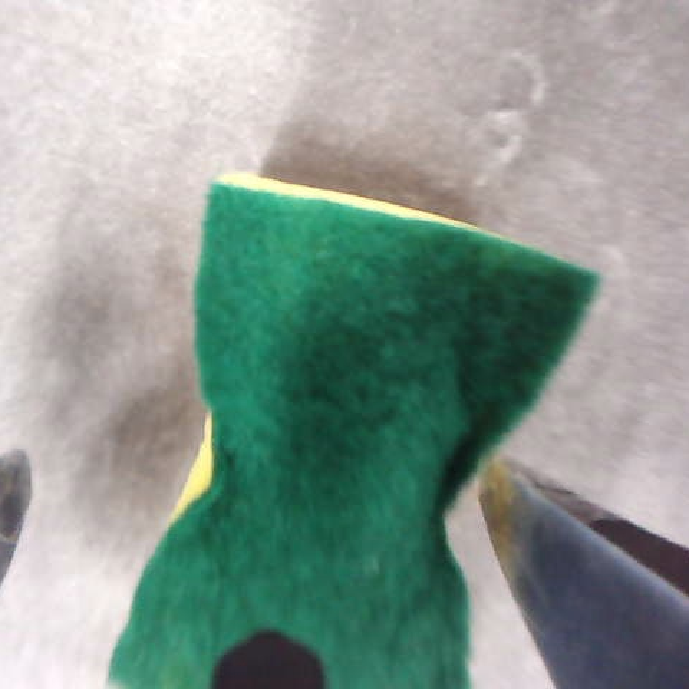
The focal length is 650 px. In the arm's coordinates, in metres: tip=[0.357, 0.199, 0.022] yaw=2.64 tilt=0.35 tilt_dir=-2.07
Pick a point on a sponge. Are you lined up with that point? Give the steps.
Sponge: pixel (379, 338)
Where the gripper would land: (257, 467)
Offset right in the image ≈ 0.019 m
Offset up in the image ≈ 0.028 m
Image right, in the arm's axes = (cos(yaw), sin(yaw)) = (cos(2.64), sin(2.64)) = (-0.877, 0.481)
Image up, in the arm's axes = (-sin(yaw), cos(yaw)) = (-0.481, -0.877)
Move = offset right × image right + offset up × image up = 0.019 × (-0.877, 0.481) + 0.028 × (-0.481, -0.877) = (-0.030, -0.015) m
Goal = tip + move = (0.357, 0.199) + (-0.030, -0.015) = (0.327, 0.184) m
Length of the move = √((-0.030)² + (-0.015)²) = 0.034 m
Lined up (within 0.02 m)? 0.034 ≥ 0.02, so no
